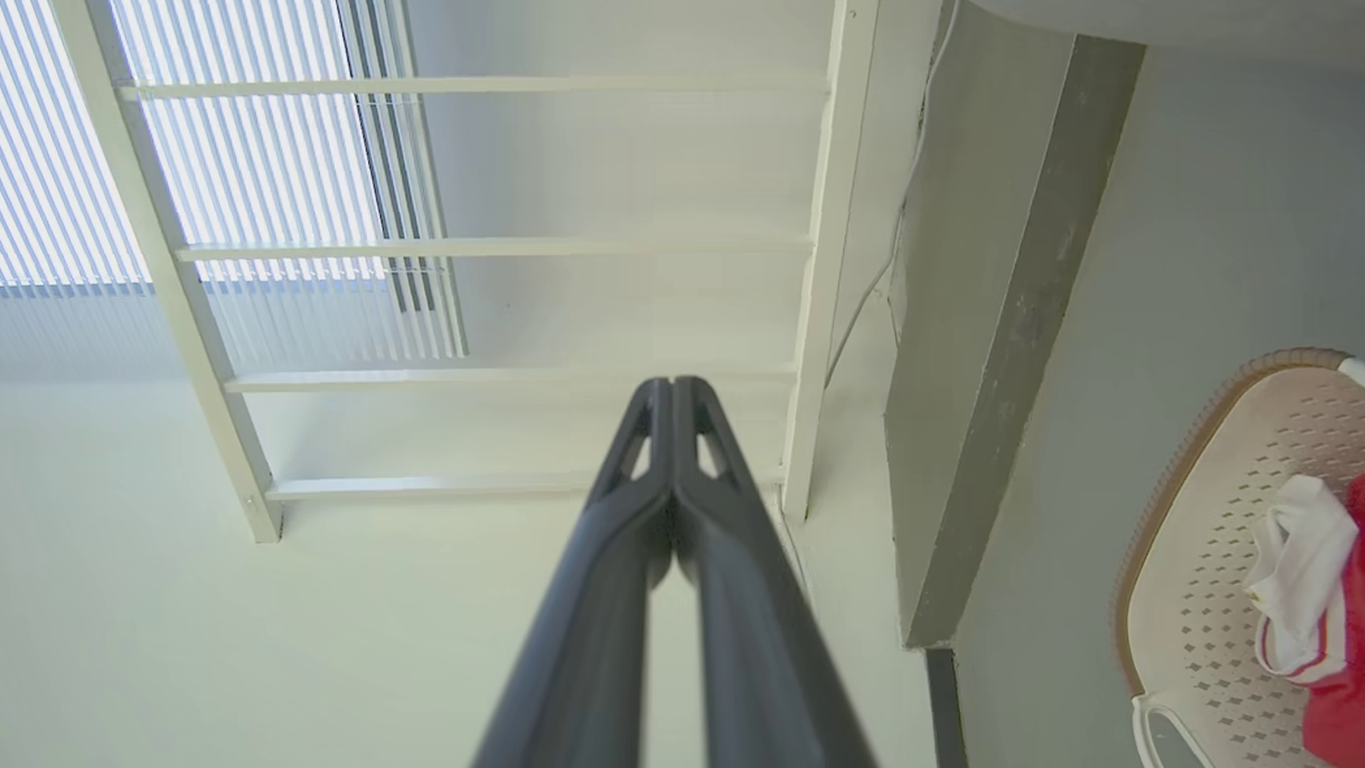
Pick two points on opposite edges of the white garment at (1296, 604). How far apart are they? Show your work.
Physical size ≈ 12.1 cm
Opposite edges: (1291, 679), (1307, 477)
Size in the image = sqrt((1307 - 1291)^2 + (679 - 477)^2) = 203 px
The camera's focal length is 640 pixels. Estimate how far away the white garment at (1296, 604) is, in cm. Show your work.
Depth = focal length * physical size / size in the image = 640 * 12.1 / 203 = 38.1 cm
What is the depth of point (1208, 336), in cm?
51.7
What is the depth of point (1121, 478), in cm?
62.1
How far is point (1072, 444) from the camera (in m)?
0.692
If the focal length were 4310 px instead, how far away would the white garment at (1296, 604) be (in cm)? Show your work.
Depth = focal length * physical size / size in the image = 4310 * 12.1 / 203 = 256.9 cm
